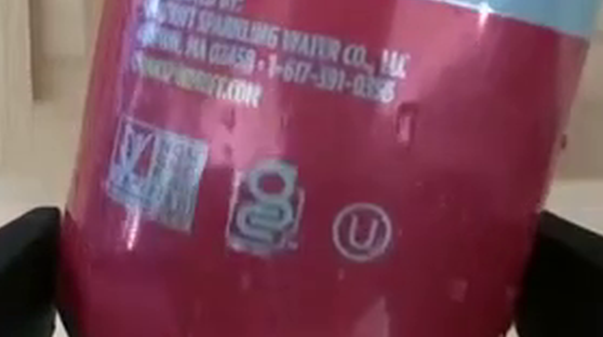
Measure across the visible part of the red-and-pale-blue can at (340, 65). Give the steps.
Physical span ≈ 5.8 cm
Opposite edges: (102, 21), (569, 108)
Apparent span = √((569 - 102)² + (108 - 21)²) = 475 px
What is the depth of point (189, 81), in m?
0.079
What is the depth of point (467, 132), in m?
0.077
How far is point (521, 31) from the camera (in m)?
0.077
